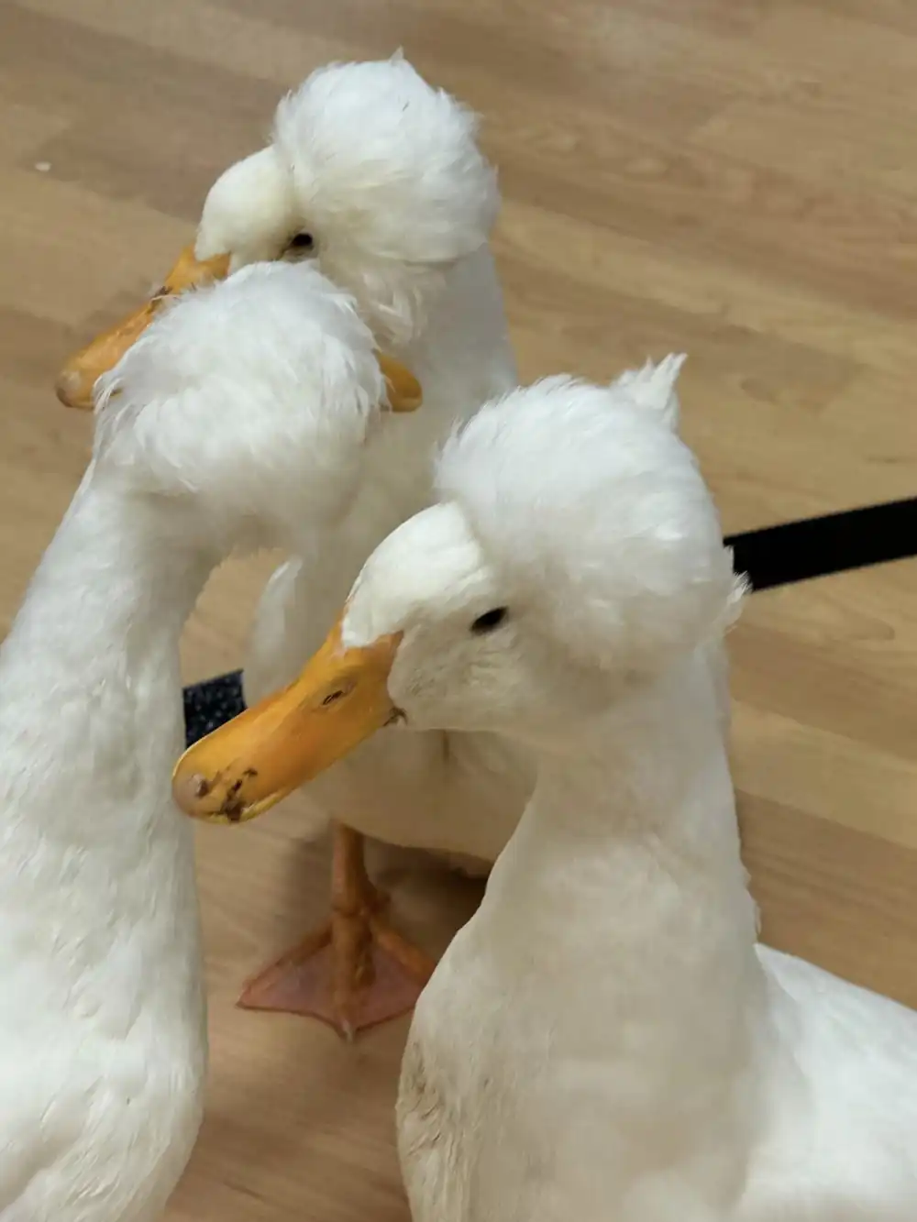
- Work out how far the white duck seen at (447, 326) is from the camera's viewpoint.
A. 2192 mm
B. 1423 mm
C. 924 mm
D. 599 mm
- C
